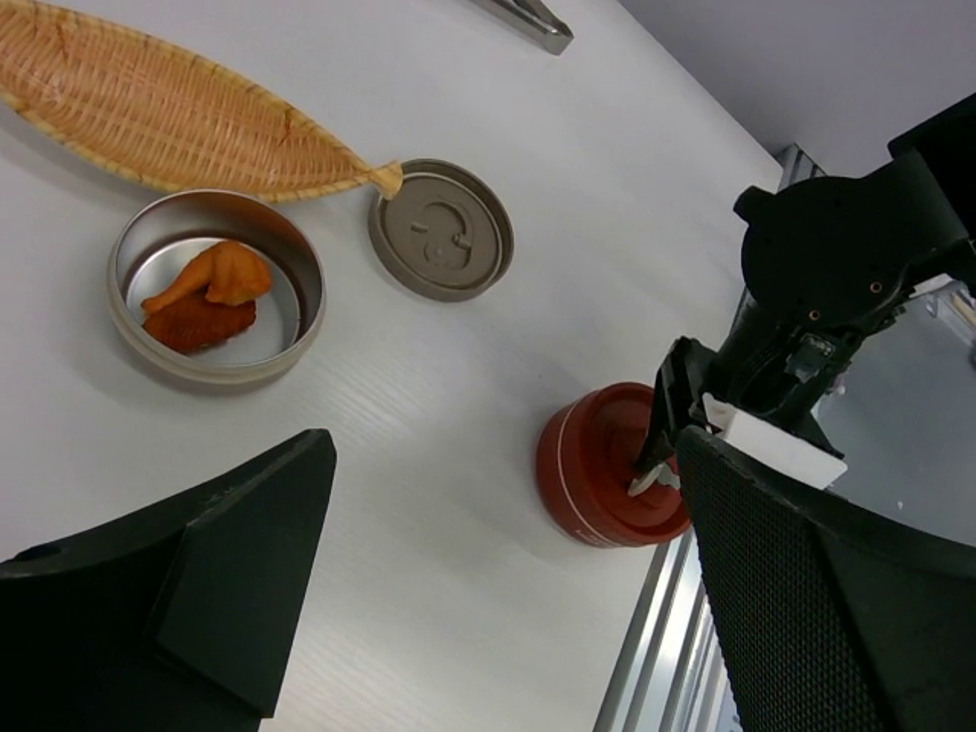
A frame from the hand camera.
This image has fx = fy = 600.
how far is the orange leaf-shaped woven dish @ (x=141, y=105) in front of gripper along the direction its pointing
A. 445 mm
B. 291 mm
B

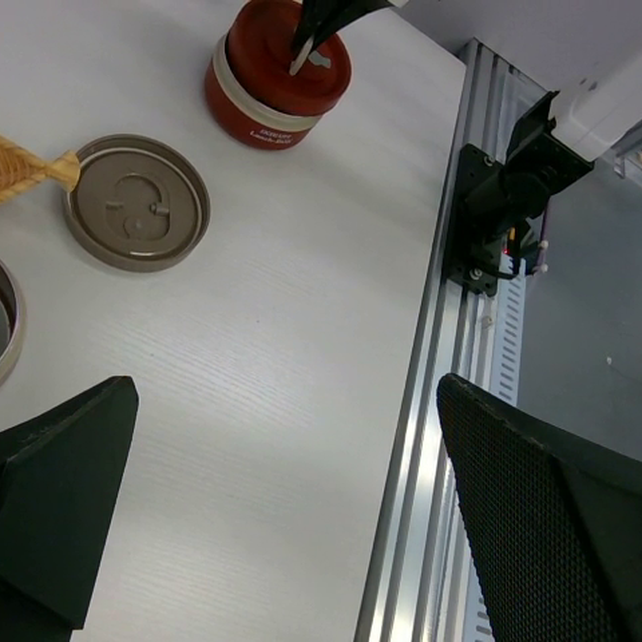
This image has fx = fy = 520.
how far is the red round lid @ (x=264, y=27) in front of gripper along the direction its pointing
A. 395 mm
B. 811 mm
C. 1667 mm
A

